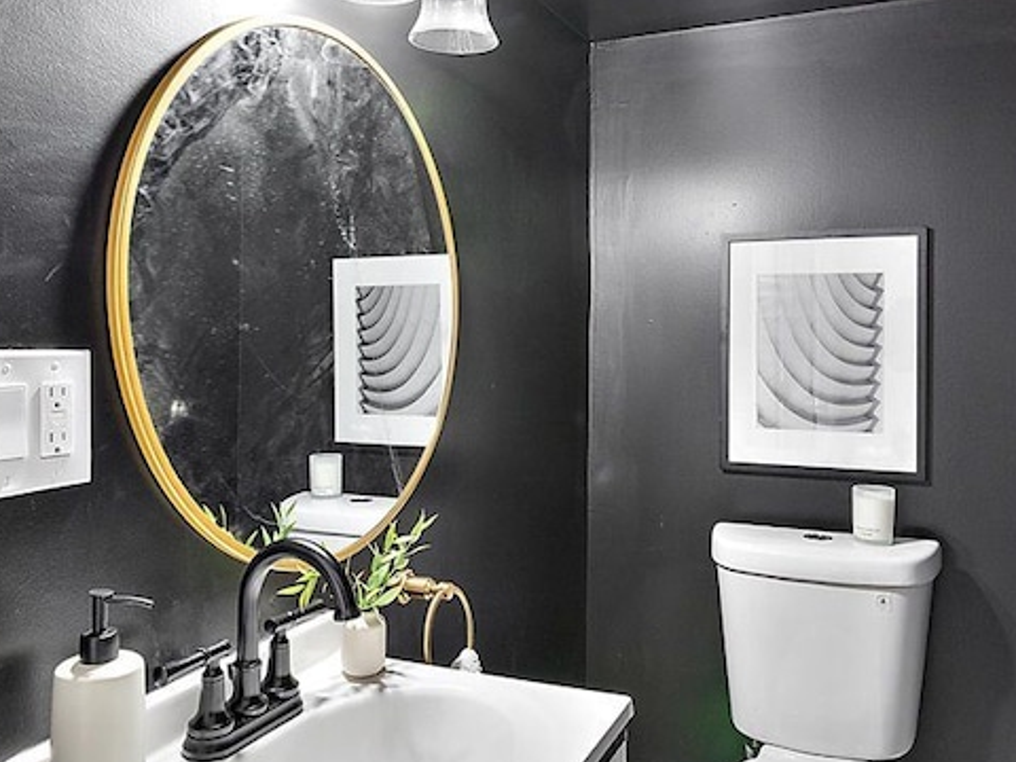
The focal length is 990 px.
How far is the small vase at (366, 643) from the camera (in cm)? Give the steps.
Edge pixels: (361, 612), (361, 682)
True span ~ 9.2 cm
Span in the image = 682 - 612 = 70 px
Depth = focal length * true span / span in the image = 990 * 9.2 / 70 = 130.1 cm
